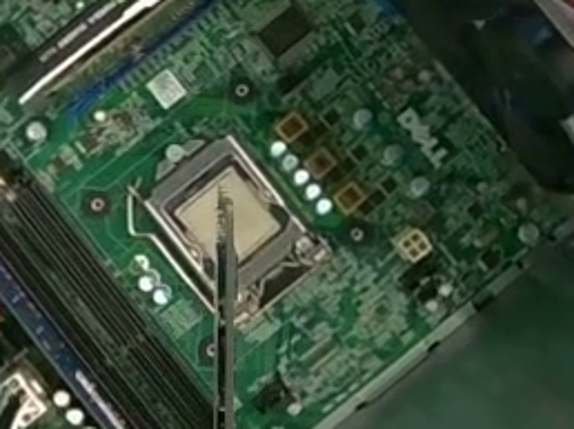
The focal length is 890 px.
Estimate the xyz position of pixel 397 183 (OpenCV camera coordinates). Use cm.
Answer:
(4.4, -1.3, 36.9)

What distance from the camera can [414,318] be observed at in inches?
14.73

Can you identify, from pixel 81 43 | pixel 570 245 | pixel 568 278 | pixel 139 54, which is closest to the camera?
pixel 81 43

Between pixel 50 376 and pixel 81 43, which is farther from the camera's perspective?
pixel 50 376

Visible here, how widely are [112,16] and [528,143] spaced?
0.146m

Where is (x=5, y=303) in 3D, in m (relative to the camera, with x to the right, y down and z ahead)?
(-0.103, 0.033, 0.319)

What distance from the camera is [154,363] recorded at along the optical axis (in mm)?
355

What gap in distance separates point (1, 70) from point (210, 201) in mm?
99

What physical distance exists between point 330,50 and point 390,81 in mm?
27

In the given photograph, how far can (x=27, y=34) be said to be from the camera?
34.3cm

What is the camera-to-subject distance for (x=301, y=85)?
36.1 cm

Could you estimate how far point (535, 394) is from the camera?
0.300 metres

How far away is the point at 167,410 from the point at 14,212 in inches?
3.90

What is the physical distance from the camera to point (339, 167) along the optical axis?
1.199 ft

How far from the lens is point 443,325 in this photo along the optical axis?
1.237 ft

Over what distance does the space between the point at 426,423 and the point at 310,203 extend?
0.303 feet

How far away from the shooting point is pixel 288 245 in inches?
14.13

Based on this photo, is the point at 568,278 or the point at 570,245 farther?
the point at 570,245

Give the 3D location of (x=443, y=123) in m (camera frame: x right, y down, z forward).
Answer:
(0.063, -0.038, 0.370)

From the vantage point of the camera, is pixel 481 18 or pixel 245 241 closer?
pixel 481 18

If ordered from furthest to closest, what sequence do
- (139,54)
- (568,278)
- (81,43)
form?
1. (568,278)
2. (139,54)
3. (81,43)

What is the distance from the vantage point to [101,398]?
34.3cm

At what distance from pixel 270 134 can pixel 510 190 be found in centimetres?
10.0
